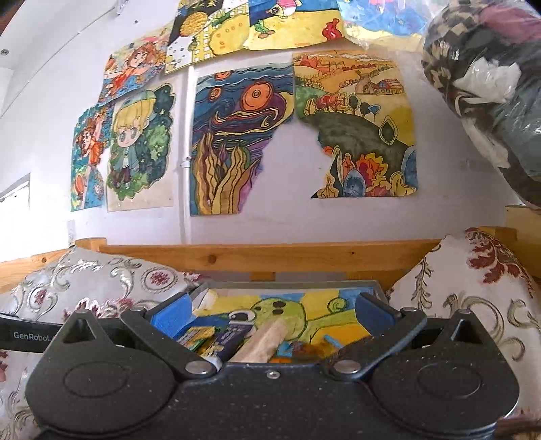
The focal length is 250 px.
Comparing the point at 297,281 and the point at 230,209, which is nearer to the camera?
the point at 297,281

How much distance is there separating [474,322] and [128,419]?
0.11 m

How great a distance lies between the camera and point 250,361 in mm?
264

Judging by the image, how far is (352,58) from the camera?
480mm

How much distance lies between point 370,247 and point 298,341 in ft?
0.74

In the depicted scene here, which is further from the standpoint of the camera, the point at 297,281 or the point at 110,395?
the point at 297,281

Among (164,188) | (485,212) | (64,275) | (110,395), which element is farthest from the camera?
(164,188)

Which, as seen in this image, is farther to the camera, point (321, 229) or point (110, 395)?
point (321, 229)

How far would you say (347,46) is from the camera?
0.48 metres

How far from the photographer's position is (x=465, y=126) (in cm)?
34.0

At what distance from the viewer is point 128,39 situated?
0.61 m

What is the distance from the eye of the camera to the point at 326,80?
0.50 m

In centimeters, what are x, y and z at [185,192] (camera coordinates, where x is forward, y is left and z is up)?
(59.5, 21.9, 10.0)

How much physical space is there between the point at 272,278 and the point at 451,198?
1.456 feet

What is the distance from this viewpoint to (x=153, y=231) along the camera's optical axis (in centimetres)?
62.9

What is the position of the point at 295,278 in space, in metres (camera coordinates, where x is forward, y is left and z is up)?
(0.496, -0.042, -0.090)

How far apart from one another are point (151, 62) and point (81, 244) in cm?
58.7

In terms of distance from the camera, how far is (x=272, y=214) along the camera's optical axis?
0.56 m

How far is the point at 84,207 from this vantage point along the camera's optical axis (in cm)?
69.1

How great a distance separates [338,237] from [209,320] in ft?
1.04

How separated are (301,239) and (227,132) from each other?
0.31 metres

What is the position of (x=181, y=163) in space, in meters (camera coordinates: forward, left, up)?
(0.589, 0.232, 0.174)

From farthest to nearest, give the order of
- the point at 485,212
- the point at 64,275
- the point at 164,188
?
1. the point at 164,188
2. the point at 485,212
3. the point at 64,275
